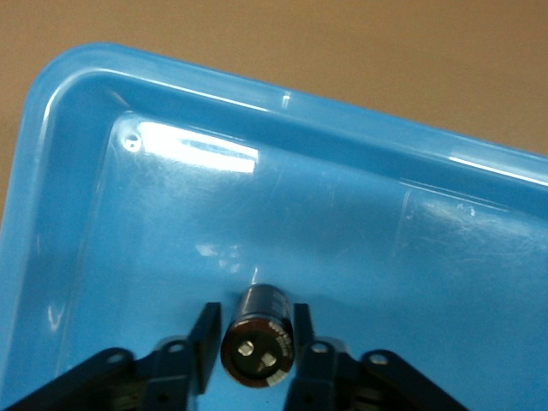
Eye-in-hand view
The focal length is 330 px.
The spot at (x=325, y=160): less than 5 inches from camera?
no
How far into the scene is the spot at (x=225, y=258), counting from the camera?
approx. 7.0 inches
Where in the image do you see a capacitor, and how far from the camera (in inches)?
(x=259, y=345), 5.3 inches
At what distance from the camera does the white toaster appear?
white toaster not found
